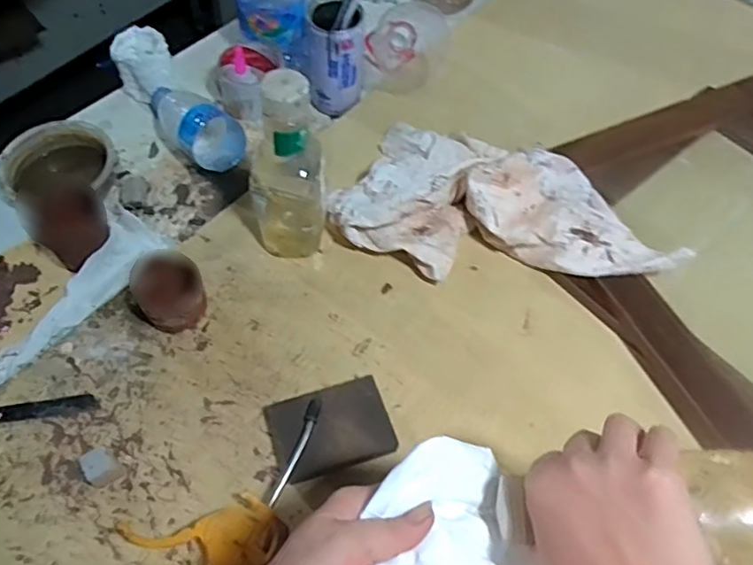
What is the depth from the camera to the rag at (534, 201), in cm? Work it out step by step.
Edge pixels: (331, 194), (690, 257)
Actual span across the view: about 37.4 cm
Apparent span = sqrt((690 - 331)^2 + (257 - 194)^2) = 364 px
Focal length: about 610 px
Depth = focal length * actual span / apparent span = 610 * 37.4 / 364 = 62.7 cm
